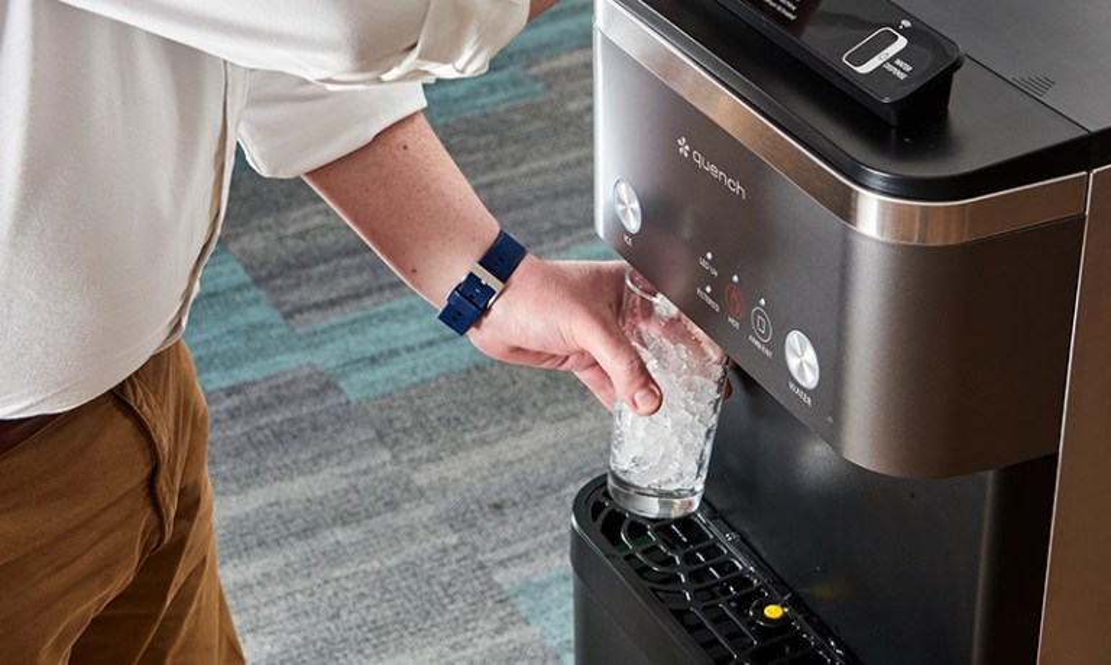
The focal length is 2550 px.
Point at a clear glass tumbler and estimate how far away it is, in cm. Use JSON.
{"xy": [684, 411], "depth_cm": 143.5}
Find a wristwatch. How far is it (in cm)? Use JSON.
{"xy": [482, 284], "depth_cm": 153.8}
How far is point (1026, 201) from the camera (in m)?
1.149
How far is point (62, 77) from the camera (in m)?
1.326
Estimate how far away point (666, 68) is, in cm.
127.7
